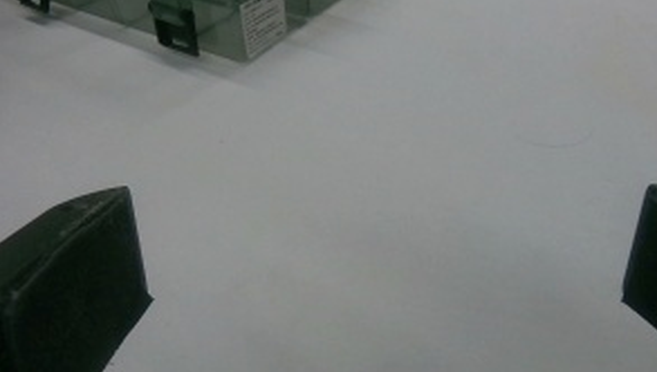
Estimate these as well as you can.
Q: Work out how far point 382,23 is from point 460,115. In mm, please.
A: 102 millimetres
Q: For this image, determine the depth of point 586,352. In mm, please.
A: 140 millimetres
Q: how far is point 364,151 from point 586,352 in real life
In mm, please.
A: 116 millimetres
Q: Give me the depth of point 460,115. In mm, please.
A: 230 millimetres
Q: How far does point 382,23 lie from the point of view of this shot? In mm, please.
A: 303 millimetres
